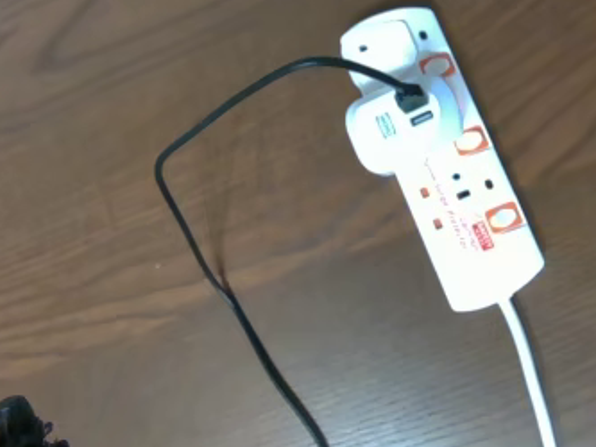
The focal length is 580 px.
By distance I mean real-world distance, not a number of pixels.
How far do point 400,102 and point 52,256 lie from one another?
317 mm

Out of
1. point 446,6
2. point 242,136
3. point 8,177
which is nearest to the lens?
point 446,6

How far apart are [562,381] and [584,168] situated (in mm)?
141

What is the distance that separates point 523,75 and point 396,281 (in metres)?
0.166

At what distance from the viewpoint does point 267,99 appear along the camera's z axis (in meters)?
0.441

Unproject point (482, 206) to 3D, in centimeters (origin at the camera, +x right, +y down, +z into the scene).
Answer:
(11.8, -1.1, 36.9)

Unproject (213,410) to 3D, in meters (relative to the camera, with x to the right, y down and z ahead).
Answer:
(-0.064, 0.142, 0.446)

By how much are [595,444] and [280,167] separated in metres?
0.284

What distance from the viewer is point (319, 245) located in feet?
1.398

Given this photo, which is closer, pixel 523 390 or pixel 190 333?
pixel 523 390

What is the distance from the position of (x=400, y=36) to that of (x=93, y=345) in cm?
33.7

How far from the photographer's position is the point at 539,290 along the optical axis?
1.252ft

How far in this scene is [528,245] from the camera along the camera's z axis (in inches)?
14.32

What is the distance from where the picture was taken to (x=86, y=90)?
1.594ft

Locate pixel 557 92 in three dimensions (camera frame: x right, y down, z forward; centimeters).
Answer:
(17.4, -8.8, 38.3)

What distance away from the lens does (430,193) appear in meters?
0.378

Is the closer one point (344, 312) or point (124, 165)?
point (344, 312)

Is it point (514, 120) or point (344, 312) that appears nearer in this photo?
point (514, 120)

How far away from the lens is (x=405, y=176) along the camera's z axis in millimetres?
384

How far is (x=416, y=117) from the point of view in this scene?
0.350 metres

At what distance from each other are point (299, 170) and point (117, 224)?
0.159 meters

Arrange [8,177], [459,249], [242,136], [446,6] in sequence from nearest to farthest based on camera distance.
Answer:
[459,249] → [446,6] → [242,136] → [8,177]

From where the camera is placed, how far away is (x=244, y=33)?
44.8 cm
